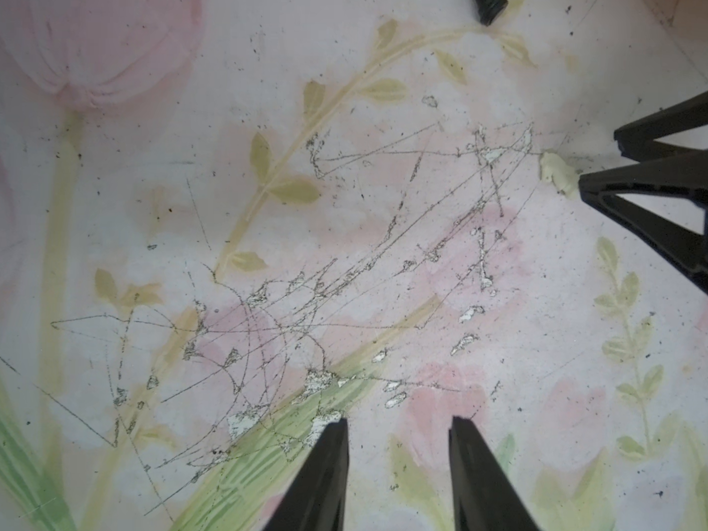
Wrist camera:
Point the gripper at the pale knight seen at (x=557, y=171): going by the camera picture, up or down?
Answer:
up
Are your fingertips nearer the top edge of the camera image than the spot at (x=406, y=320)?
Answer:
no
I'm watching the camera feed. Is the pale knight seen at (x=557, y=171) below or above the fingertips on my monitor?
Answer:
above
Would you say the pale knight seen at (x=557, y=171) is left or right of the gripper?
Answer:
right
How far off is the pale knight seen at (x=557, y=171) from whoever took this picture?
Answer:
8.7 inches
